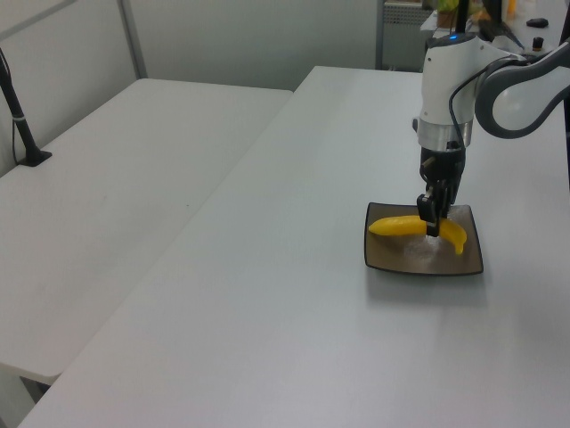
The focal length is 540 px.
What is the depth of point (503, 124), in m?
0.784
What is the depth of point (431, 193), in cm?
95.6
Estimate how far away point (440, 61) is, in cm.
84.9
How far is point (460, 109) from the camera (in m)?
0.880
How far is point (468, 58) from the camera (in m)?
0.840
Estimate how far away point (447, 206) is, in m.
1.019
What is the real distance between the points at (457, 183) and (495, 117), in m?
0.256
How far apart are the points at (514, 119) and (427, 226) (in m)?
0.293
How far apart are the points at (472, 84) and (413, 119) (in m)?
0.154
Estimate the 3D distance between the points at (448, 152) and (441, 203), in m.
0.101
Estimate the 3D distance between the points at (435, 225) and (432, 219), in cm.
3.6
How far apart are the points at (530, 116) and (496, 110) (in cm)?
4.7
